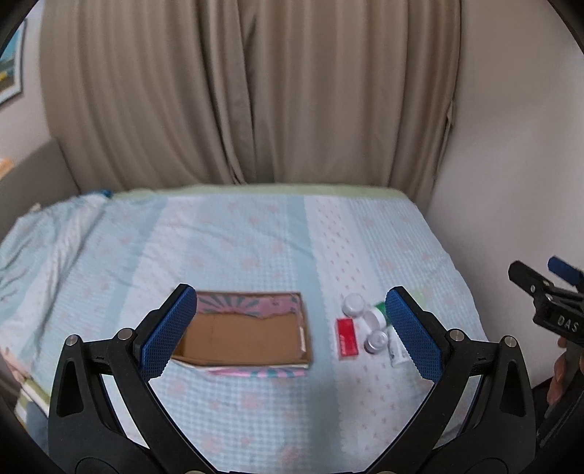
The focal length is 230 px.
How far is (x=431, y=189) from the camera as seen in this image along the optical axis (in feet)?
3.338

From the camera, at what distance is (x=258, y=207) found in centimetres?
86.7

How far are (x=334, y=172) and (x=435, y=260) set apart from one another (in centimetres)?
58.9

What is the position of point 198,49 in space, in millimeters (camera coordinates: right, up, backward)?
(-364, 687, -609)

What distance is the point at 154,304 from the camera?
0.505 meters

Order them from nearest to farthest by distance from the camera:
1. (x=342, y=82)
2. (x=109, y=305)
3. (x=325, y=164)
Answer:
(x=109, y=305), (x=342, y=82), (x=325, y=164)

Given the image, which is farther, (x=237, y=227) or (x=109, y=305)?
(x=237, y=227)

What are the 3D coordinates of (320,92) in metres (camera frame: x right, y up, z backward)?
(0.115, 0.544, -0.784)

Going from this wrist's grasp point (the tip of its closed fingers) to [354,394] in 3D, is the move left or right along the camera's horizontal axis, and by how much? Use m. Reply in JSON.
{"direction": "right", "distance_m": 0.131}

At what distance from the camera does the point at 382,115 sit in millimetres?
852

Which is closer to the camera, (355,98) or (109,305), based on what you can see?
(109,305)

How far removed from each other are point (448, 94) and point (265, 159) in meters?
0.958

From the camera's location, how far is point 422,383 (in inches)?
13.85

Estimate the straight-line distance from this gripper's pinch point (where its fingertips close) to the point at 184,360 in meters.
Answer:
0.398

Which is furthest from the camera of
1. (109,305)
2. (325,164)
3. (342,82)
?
(325,164)

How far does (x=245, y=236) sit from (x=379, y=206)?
1.861 ft

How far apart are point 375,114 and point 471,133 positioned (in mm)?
478

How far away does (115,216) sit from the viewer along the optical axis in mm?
790

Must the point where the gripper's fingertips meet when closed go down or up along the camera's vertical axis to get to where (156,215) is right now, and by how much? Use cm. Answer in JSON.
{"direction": "up", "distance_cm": 8.2}

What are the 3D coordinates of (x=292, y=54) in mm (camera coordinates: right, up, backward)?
(4, 684, -700)

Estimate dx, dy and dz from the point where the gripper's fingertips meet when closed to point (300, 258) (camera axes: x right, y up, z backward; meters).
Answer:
(0.026, -0.059, -0.542)

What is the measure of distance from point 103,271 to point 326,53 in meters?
1.153

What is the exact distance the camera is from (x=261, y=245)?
2.319ft

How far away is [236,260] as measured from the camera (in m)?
0.652

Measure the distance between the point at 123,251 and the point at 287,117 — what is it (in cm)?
83.8

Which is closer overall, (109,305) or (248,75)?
(109,305)

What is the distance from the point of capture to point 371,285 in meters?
0.594
